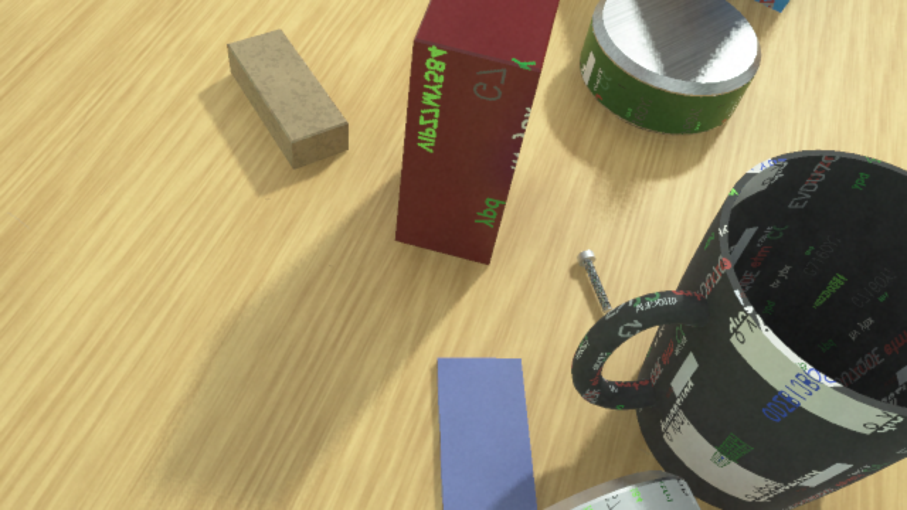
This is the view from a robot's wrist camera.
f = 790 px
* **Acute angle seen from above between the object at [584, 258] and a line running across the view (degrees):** 75
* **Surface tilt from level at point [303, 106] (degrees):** 0
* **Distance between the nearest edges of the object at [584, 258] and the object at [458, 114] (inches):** 1.4
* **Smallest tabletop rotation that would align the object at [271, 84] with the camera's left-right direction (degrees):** 58
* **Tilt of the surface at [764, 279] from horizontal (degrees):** 85
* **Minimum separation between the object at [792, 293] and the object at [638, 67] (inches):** 4.1
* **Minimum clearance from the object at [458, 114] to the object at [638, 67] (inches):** 2.4
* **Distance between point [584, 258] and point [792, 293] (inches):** 3.2
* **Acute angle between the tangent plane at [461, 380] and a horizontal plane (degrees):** 0
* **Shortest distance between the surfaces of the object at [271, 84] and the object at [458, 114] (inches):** 1.3
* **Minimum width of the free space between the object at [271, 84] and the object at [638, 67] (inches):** 5.0
